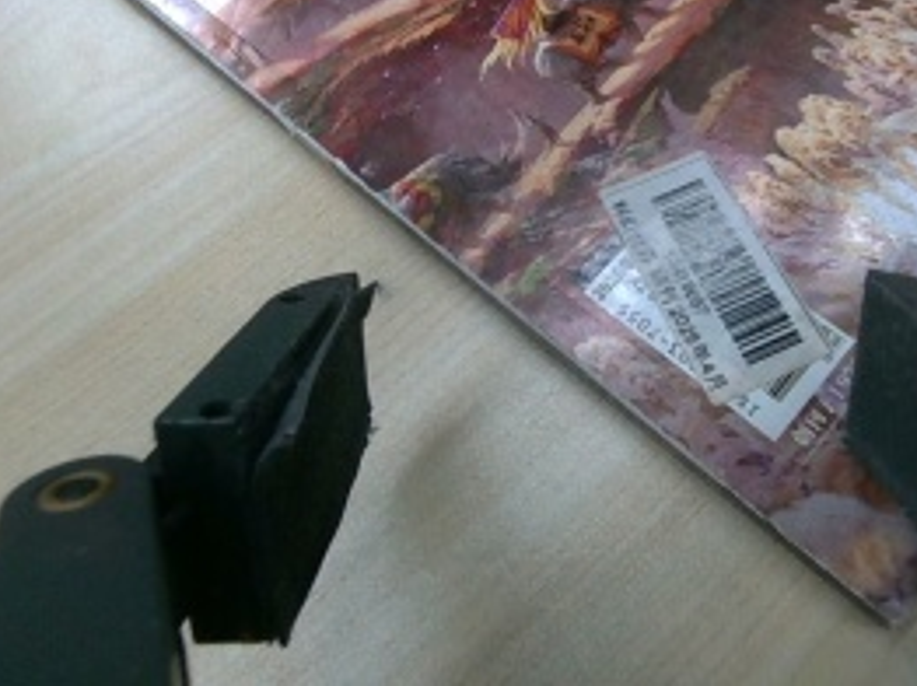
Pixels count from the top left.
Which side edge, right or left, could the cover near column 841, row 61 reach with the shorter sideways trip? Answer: right
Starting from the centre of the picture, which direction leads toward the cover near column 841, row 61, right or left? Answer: right
